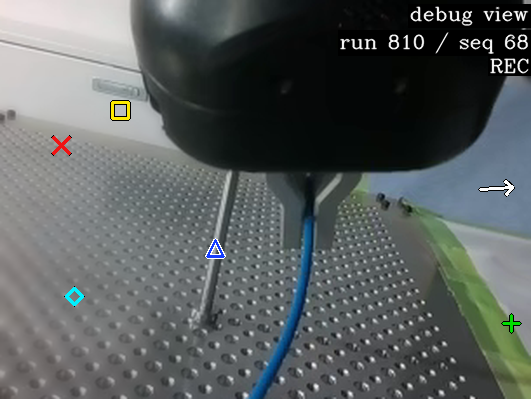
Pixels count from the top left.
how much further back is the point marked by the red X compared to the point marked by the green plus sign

183 millimetres

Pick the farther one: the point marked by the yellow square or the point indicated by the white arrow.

The point marked by the yellow square

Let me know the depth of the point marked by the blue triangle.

324 millimetres

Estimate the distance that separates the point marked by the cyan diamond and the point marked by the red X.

335 millimetres

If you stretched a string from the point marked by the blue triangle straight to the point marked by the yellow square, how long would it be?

896 millimetres

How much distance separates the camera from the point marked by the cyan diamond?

331 millimetres

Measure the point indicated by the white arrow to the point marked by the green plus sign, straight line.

535 millimetres

